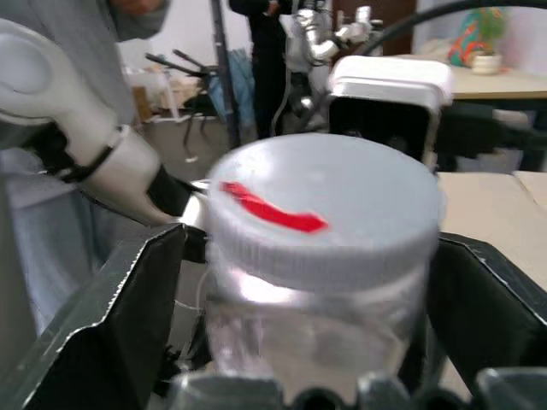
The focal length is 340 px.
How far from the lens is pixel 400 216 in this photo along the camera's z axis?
0.231 feet

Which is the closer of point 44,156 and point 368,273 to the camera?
point 368,273

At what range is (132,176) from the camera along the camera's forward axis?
273mm

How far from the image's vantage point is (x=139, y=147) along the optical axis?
277mm

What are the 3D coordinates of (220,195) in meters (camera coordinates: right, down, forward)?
(-0.011, -0.002, 0.078)

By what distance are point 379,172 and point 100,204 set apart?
26.6 cm

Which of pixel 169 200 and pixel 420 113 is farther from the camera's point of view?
pixel 169 200

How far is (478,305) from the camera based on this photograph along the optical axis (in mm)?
68

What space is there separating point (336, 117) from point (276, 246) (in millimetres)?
96

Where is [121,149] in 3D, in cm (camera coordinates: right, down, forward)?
(-11.6, -4.3, 26.2)

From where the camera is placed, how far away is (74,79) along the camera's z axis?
0.239 metres

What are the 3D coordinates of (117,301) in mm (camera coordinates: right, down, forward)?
(-28, 17, 61)

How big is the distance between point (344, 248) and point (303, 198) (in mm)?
15

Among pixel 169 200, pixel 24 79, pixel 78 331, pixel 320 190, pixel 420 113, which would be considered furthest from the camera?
pixel 169 200

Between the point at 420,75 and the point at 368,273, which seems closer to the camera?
the point at 368,273

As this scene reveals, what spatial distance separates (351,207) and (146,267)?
0.148 ft

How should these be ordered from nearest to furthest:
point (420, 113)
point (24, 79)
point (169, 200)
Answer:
point (420, 113) → point (24, 79) → point (169, 200)

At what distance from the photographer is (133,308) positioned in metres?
0.064

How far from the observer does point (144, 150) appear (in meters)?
0.280

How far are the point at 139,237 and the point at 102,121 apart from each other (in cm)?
21.5

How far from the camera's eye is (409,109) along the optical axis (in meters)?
0.129

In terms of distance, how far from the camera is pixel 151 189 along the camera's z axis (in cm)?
28.8

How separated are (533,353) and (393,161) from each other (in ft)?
0.163
